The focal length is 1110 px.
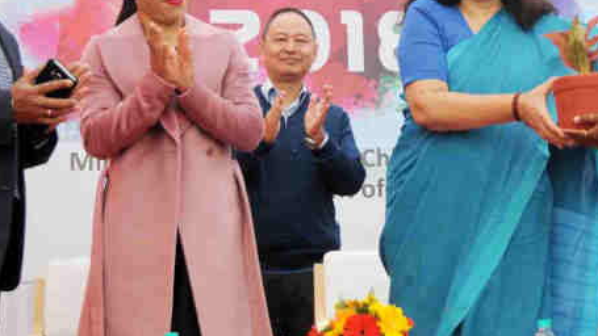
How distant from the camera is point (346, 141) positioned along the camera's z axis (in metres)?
4.44

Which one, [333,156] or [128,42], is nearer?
[128,42]

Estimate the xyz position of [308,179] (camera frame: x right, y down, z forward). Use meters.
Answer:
(0.04, 0.04, 4.22)

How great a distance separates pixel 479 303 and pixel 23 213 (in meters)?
1.18

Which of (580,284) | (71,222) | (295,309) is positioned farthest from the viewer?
(71,222)

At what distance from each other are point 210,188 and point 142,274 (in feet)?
0.93

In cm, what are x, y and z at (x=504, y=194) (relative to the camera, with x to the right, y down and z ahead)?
(53, 7, 282)

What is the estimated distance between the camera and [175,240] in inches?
112

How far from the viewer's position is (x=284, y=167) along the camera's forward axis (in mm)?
4213

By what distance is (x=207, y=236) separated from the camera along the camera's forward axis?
2.88 metres

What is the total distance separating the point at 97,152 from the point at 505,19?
1.14m

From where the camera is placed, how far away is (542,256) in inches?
110

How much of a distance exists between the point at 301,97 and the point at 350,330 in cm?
219

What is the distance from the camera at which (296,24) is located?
4.68 meters

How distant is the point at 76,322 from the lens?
446cm

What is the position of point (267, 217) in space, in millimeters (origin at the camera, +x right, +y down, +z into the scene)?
(-116, 183, 4139)

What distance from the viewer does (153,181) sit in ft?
9.54

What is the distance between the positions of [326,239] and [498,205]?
4.86ft

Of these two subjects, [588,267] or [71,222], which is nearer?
[588,267]

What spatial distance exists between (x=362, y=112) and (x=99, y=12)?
4.24ft

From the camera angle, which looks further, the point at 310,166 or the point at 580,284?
the point at 310,166

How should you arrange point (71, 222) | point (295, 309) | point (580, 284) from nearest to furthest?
1. point (580, 284)
2. point (295, 309)
3. point (71, 222)

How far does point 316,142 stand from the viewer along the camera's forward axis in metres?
4.16
